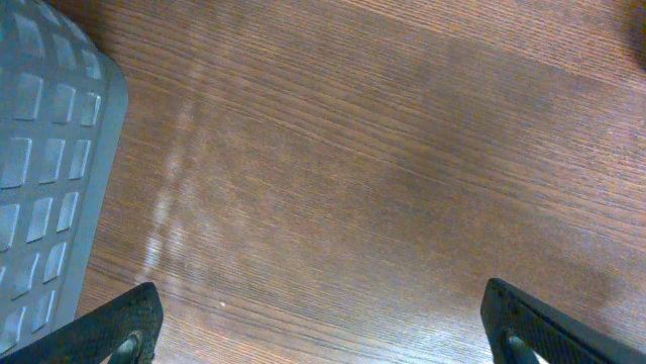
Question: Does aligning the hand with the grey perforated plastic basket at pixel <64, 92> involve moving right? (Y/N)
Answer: N

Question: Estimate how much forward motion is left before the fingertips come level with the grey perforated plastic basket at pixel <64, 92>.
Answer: 0.117 meters

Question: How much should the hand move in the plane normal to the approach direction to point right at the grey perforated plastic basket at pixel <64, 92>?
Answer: left 0.147 meters; up 0.037 meters

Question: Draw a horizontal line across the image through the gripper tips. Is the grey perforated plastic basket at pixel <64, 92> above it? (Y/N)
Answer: Y

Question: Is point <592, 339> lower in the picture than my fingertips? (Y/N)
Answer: Y

